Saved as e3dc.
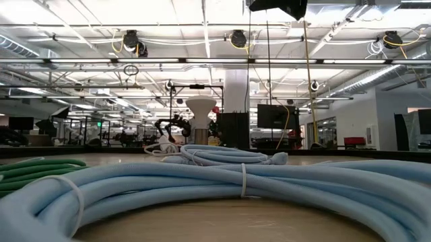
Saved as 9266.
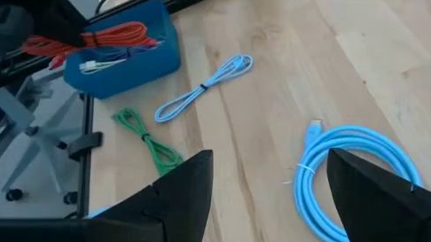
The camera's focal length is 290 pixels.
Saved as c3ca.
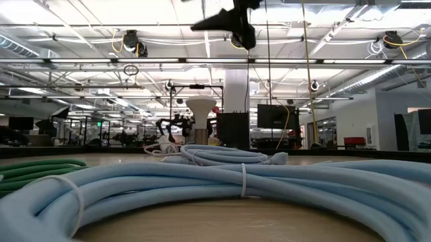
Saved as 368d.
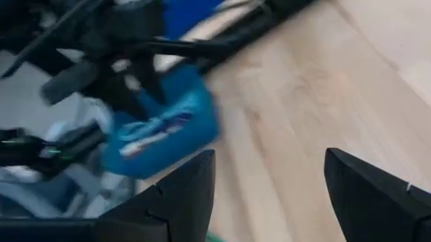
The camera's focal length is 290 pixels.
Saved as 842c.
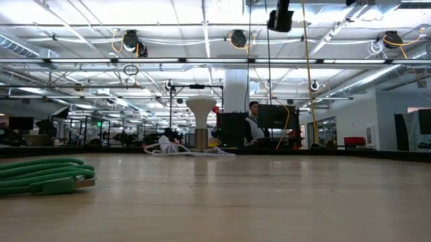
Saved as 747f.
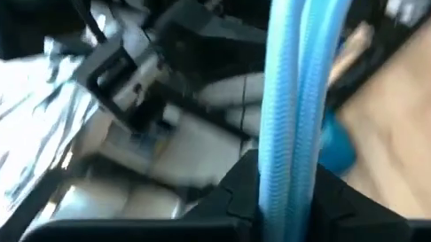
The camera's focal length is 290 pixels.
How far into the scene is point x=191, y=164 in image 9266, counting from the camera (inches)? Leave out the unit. 3.5
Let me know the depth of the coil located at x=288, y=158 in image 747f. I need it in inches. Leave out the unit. 2.6
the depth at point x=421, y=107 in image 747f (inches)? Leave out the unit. 15.9
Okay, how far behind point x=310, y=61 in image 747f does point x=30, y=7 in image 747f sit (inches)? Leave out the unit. 4.8
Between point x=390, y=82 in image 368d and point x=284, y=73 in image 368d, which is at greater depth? point x=284, y=73 in image 368d
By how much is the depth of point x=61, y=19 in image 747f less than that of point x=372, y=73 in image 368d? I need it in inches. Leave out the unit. 5.3
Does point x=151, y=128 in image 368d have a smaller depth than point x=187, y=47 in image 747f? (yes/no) no
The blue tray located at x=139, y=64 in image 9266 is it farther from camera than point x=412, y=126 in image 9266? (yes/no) yes
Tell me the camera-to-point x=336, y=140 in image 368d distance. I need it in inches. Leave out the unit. 12.8
